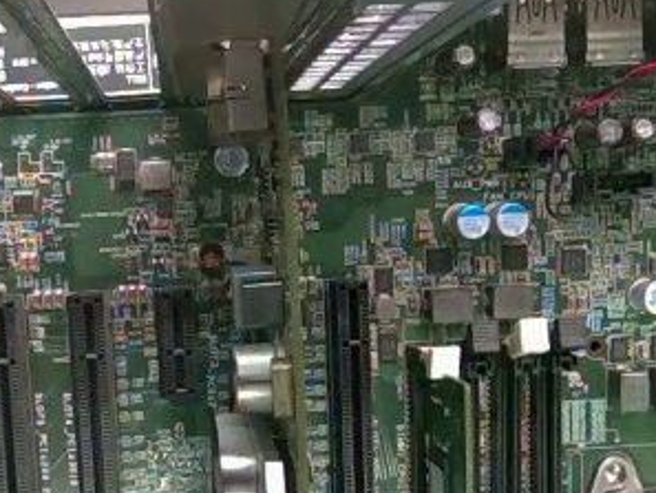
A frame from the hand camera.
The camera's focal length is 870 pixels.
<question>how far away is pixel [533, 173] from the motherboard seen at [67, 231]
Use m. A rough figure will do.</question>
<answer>0.11 metres</answer>
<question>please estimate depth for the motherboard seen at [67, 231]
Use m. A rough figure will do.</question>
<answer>0.20 metres</answer>
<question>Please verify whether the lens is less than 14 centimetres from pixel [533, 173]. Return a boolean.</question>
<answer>False</answer>
